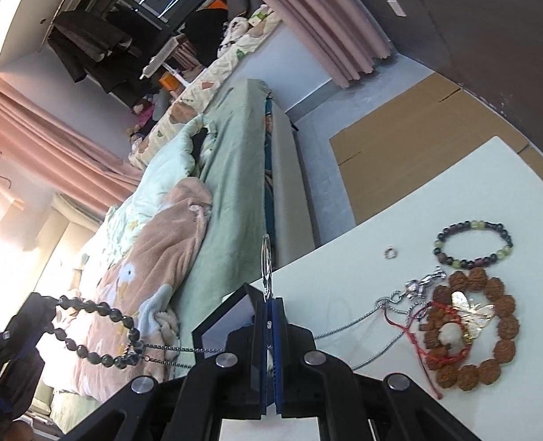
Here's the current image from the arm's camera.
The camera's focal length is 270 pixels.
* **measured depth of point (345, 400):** 6 centimetres
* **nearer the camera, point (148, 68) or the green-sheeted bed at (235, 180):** the green-sheeted bed at (235, 180)
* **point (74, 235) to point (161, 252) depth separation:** 144 centimetres
